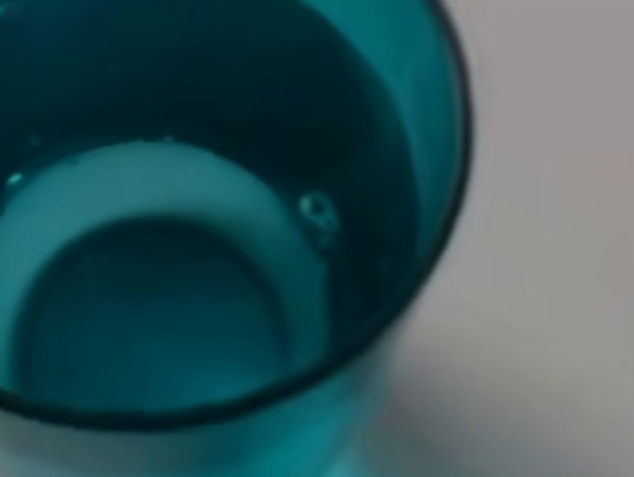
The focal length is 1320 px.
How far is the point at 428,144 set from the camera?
5.93 inches

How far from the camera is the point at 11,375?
0.204 metres

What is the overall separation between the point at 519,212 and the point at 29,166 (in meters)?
0.092

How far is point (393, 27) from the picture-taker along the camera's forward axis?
0.489 ft

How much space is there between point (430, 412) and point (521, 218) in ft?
0.131

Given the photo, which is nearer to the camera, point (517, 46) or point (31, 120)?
point (31, 120)

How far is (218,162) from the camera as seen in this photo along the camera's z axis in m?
0.197

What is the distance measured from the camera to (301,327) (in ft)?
0.680

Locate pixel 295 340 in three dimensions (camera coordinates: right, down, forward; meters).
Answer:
(-0.003, 0.016, 0.209)

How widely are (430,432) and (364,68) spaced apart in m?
0.083

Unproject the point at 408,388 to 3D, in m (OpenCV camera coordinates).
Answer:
(0.015, 0.025, 0.224)

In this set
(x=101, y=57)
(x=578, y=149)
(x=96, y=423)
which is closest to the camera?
(x=96, y=423)

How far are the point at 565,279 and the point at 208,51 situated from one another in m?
0.088

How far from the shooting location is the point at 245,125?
0.187 metres

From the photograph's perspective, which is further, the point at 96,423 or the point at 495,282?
the point at 495,282

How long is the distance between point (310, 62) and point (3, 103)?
42 millimetres

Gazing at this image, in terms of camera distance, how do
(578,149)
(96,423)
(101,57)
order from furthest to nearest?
(578,149) → (101,57) → (96,423)

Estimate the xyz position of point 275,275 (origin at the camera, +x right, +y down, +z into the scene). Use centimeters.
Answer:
(-0.6, 0.6, 20.7)

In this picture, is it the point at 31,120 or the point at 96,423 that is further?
the point at 31,120

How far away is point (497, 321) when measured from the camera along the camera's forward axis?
23.1 cm

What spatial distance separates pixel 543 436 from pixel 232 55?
89 millimetres

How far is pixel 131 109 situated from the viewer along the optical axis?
0.621 ft

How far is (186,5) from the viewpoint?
6.65 inches
